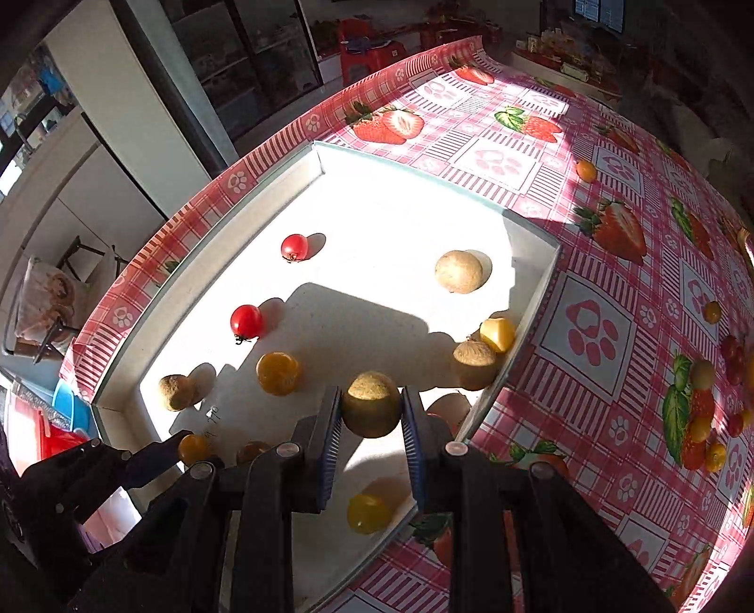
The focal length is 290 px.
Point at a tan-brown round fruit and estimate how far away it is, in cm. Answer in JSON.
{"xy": [371, 410], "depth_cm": 10.5}
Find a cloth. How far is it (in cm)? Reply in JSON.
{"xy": [589, 330], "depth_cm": 14.9}
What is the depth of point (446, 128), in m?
0.256
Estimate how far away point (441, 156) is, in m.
0.234
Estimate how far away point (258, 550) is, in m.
0.041
